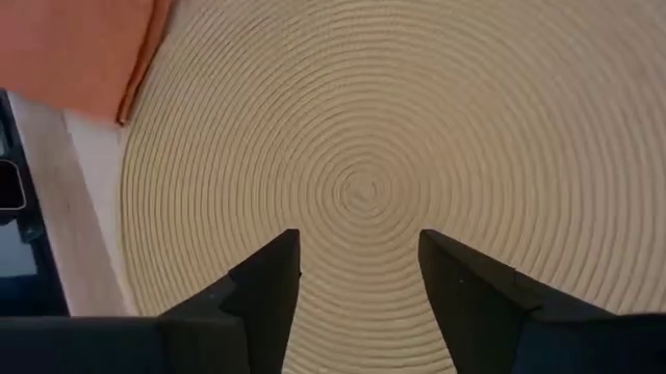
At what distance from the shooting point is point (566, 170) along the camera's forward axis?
0.583 ft

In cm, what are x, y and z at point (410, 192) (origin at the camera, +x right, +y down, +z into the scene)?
(4.6, 0.2, 19.8)

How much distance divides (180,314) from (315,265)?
15.4cm

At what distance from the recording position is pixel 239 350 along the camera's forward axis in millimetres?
55

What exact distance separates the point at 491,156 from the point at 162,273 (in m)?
0.226

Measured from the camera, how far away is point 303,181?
21.6cm

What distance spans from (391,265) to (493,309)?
13.1 cm

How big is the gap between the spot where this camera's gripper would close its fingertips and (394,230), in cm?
9.3

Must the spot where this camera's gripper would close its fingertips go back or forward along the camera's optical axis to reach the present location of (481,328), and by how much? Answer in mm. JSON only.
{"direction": "back", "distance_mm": 36}

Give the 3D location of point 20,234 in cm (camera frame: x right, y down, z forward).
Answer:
(-25.3, 3.7, 27.4)

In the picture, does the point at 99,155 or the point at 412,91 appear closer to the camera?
the point at 412,91

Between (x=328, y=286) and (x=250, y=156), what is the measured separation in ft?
0.321

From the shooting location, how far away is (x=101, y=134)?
0.263 metres

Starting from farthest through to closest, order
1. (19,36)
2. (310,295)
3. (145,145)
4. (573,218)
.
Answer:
(19,36)
(145,145)
(310,295)
(573,218)

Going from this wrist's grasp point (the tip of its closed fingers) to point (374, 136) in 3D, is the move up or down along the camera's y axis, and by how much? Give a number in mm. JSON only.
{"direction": "up", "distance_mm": 50}

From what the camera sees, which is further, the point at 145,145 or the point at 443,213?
the point at 145,145

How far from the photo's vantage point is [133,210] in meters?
0.248

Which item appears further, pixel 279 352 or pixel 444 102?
pixel 444 102

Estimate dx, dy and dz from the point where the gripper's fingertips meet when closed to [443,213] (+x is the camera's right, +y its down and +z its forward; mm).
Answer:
(53, -4, 83)

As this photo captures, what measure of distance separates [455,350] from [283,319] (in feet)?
0.142

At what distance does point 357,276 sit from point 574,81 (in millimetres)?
160

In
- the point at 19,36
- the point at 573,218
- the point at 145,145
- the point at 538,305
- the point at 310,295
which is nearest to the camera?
the point at 538,305

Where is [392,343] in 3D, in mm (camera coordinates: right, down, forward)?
(35, 89, 194)

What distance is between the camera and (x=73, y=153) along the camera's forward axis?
0.884 ft

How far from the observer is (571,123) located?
0.179 metres

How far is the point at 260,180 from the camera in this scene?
0.223 metres

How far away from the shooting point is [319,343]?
205mm
